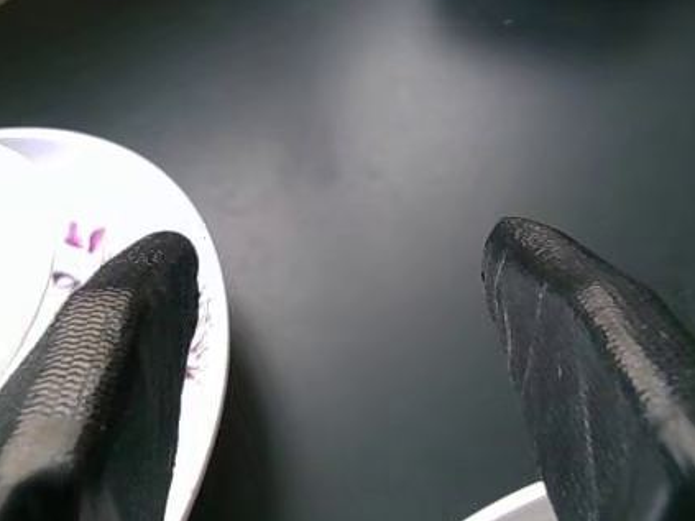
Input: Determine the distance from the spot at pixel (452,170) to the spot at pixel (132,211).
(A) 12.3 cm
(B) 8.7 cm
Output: (A)
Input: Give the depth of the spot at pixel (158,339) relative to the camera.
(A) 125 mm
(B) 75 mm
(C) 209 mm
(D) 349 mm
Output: (B)
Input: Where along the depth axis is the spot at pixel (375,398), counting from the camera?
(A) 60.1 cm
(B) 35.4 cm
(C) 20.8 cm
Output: (C)
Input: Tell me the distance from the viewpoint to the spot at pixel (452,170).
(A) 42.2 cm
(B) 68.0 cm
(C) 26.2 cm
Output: (C)
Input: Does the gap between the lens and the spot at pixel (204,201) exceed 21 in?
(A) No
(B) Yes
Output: (A)
